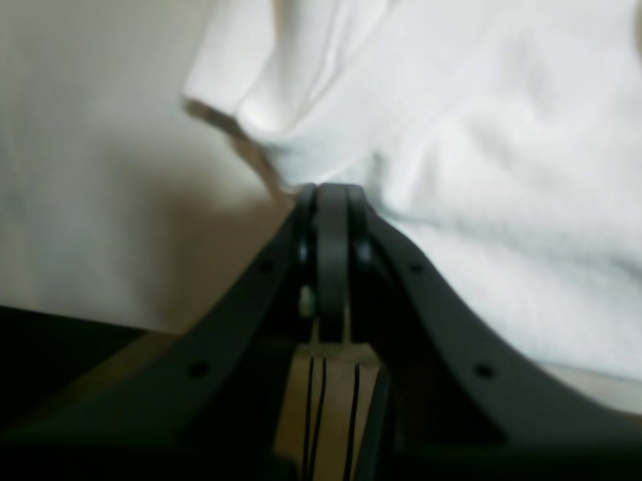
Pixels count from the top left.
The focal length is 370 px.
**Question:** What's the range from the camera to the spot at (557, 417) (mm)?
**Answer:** Around 48 mm.

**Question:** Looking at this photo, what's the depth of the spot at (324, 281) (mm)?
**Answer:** Around 89 mm.

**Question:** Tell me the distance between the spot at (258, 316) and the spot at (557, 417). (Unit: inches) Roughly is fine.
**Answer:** Around 2 in.

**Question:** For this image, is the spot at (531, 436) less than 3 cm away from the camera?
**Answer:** No.

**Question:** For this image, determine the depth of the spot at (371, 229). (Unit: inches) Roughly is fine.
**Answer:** Around 4 in.

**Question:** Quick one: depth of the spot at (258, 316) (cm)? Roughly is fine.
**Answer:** Around 7 cm.

